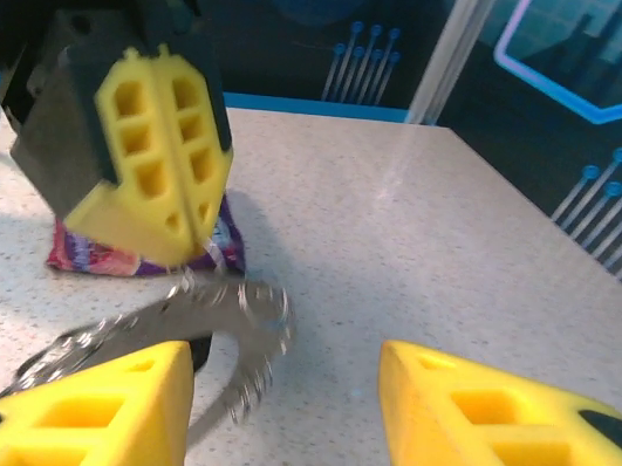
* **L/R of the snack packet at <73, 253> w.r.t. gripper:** Left
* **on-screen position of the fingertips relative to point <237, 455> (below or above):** Above
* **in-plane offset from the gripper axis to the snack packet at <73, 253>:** Left by 16.7 cm, then down by 13.2 cm
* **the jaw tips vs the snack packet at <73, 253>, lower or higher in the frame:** Lower
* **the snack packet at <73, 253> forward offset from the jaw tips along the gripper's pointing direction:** 23.7 cm
